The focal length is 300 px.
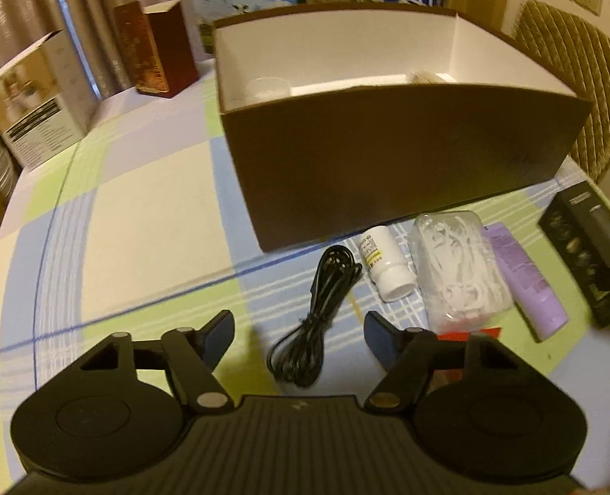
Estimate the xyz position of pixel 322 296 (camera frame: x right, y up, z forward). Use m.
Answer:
(0.011, -0.031, 0.183)

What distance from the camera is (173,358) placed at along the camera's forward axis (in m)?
0.078

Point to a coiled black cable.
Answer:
(319, 310)

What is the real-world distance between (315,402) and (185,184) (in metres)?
0.258

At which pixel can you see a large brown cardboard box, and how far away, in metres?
(406, 159), 0.172 metres

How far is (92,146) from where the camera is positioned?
0.330 metres

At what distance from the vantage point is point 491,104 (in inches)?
5.69

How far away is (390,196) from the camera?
0.199m

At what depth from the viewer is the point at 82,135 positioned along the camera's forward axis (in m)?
0.343

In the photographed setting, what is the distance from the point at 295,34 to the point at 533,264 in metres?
0.346

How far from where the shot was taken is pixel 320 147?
0.488ft

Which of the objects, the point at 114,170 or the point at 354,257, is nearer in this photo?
the point at 354,257

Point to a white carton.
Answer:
[41,103]

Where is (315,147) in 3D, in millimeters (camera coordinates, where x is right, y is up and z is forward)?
(6, 52, 148)

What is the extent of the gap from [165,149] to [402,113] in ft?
0.891

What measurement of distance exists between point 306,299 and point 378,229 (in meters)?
0.069

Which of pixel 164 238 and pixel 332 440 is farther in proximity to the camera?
pixel 164 238

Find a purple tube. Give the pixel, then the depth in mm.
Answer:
[524,277], 172 mm

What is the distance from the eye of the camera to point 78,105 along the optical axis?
12.90 inches

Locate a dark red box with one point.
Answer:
[161, 48]

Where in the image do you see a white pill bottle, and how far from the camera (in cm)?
(387,266), 18.5 cm

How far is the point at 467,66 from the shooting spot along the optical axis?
324 millimetres

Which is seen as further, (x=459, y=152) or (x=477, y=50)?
(x=477, y=50)
